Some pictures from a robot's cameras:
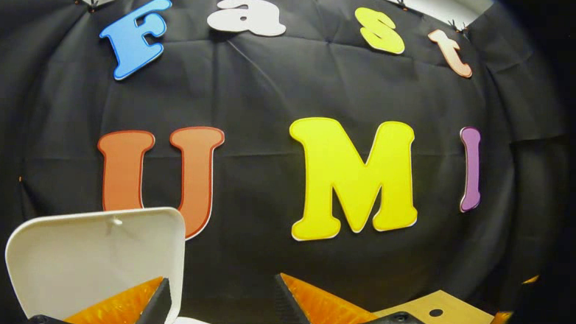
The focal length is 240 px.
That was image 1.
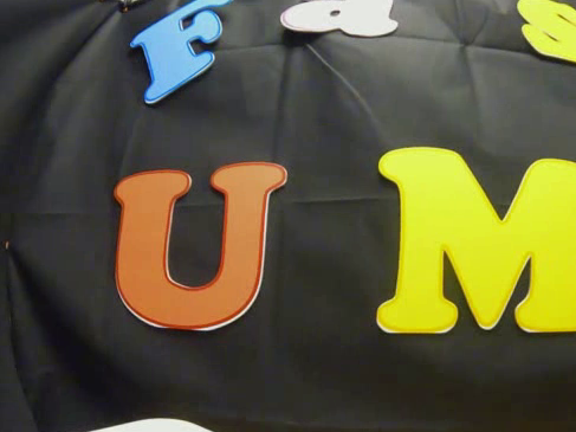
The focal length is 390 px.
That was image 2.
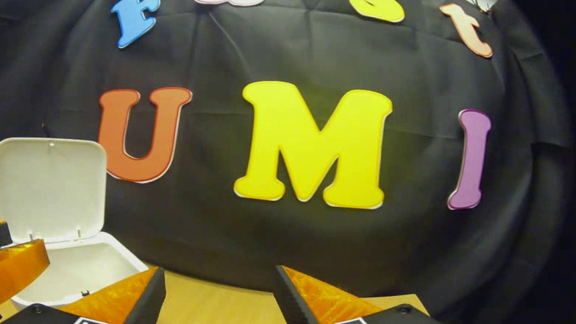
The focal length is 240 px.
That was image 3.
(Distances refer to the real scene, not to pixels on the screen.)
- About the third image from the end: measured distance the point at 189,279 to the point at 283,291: 424 millimeters
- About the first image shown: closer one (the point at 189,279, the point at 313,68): the point at 189,279
